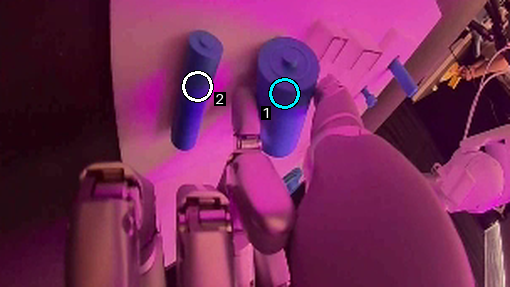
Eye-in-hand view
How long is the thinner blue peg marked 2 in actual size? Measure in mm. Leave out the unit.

50

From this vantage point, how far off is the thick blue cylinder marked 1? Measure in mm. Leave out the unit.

108

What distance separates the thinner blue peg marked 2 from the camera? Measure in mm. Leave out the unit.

84

